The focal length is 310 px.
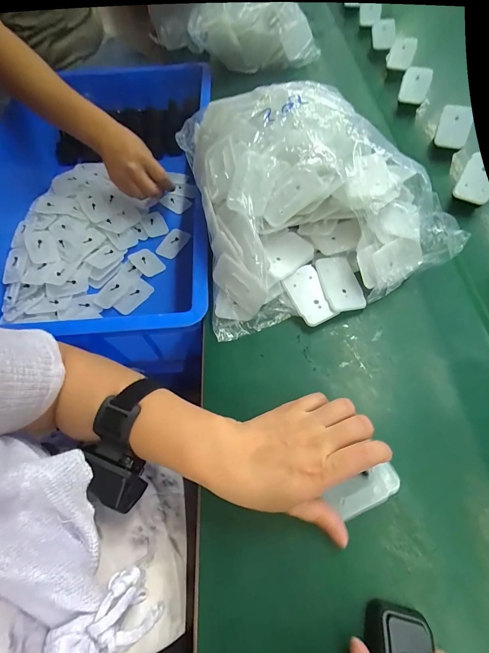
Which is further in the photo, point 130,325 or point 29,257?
point 29,257

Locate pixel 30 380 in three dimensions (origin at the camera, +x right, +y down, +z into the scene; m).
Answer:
(-0.161, 0.041, 0.231)

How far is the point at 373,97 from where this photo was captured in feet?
1.784

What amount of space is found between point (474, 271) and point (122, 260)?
1.734 feet

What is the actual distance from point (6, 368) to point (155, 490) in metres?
0.185

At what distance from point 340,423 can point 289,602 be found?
0.467ft

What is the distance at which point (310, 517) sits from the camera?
0.239m

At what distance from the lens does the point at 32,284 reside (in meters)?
0.507

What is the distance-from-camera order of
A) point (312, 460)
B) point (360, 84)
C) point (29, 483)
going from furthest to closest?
point (360, 84), point (312, 460), point (29, 483)

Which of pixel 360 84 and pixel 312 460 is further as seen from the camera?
pixel 360 84

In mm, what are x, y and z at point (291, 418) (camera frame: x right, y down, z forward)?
(38, 75, 249)

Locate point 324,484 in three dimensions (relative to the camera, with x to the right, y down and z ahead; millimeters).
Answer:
(58, 114, 221)

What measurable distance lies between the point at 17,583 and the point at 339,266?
0.348 meters

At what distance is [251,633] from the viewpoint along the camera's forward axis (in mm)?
229

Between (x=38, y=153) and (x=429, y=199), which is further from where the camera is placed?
(x=38, y=153)

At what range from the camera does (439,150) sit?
17.17 inches

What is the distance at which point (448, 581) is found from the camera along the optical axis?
0.229 m

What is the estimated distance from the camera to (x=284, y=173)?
1.024 feet

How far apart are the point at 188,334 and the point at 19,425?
0.603 ft

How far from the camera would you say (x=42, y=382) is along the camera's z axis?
0.792 feet

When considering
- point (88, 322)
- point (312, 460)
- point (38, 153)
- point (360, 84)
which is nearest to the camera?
point (312, 460)

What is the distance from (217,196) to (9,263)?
406mm

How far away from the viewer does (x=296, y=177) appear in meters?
0.310
